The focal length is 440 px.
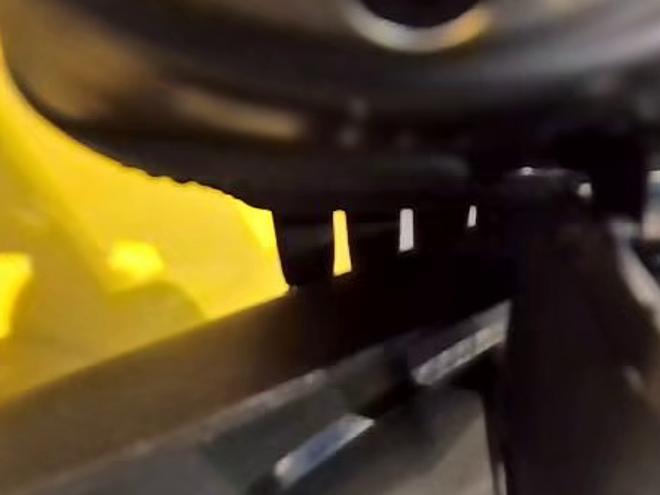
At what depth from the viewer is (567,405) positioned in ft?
0.179

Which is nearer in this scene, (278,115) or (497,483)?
(278,115)

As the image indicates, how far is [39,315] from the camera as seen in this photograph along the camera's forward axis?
0.387 ft

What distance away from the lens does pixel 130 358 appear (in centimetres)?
8.9

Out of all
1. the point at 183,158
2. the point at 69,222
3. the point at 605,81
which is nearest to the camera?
the point at 605,81

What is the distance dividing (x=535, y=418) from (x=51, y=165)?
132mm

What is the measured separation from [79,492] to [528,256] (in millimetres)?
72

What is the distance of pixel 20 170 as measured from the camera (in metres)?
0.123

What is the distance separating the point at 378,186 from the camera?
6.8 cm

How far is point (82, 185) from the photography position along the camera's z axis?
0.138 metres

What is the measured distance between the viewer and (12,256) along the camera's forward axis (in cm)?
11.6

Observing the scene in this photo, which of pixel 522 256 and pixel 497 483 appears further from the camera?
pixel 497 483

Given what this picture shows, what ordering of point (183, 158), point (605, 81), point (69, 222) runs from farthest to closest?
point (69, 222)
point (183, 158)
point (605, 81)

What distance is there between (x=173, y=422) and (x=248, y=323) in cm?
2.3

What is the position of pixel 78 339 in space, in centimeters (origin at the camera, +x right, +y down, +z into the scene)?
(-6.4, 2.4, 12.5)

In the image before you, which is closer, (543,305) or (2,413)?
(543,305)

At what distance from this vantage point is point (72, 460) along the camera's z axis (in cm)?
7.0

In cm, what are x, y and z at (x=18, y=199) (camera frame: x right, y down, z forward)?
(-7.3, -1.1, 12.0)

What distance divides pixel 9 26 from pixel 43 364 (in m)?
0.086

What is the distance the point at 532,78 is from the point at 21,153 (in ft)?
0.410

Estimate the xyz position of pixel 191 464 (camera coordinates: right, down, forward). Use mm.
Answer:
(-22, 34, 73)

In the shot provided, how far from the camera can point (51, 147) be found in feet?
0.435
